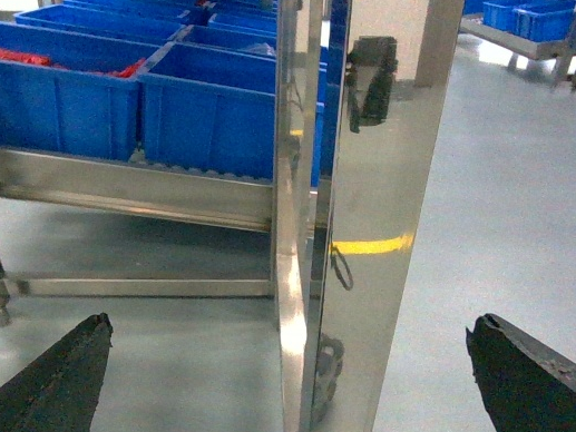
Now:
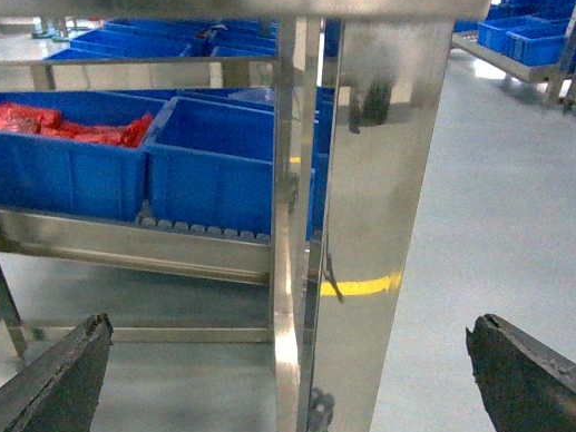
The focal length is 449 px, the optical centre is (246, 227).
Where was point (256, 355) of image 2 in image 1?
[257, 310]
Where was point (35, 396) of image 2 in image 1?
on the gripper
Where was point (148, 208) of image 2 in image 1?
[141, 151]
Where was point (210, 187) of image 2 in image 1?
[207, 123]
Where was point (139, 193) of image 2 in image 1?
[132, 131]
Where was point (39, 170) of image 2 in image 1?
[23, 103]
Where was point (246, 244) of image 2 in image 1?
[247, 185]
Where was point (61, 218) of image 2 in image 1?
[47, 155]
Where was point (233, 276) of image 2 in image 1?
[232, 222]
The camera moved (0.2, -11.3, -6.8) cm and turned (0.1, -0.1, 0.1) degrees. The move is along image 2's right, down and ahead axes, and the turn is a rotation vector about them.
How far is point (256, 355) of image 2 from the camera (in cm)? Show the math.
Same point in image 1: (257, 310)
Lens distortion: small
Corrected for the turn = (257, 310) rotated by (-0.1, 0.1, -0.1) degrees = (258, 311)
Shift in y = 311 − 355 = -44 px
Pixels from centre = 311 − 227 = 84 px
Depth = (focal length × move down − pixels from centre × move ahead) ÷ shift = (449 × (-11.3) − 84 × (-6.8)) ÷ (-44) = (-5073.7 − (-571.2)) ÷ (-44) = -4502.5 ÷ (-44) = 102.3 cm
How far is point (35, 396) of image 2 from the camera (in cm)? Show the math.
Same point in image 1: it moves with the camera, so can't triangulate
Depth ≈ 7.5 cm
